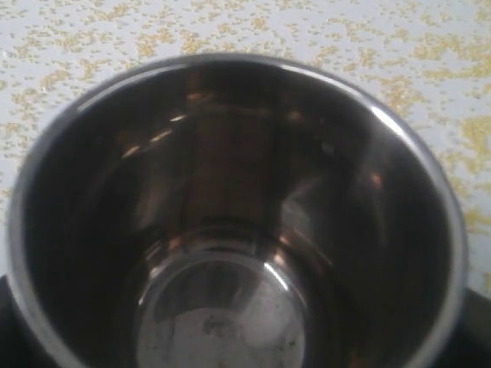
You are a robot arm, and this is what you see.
<question>By how much should the gripper move forward to bring its tips level with the empty steel cup at (234, 214)? (Unit: cm) Just the number.</question>
<answer>1.6</answer>
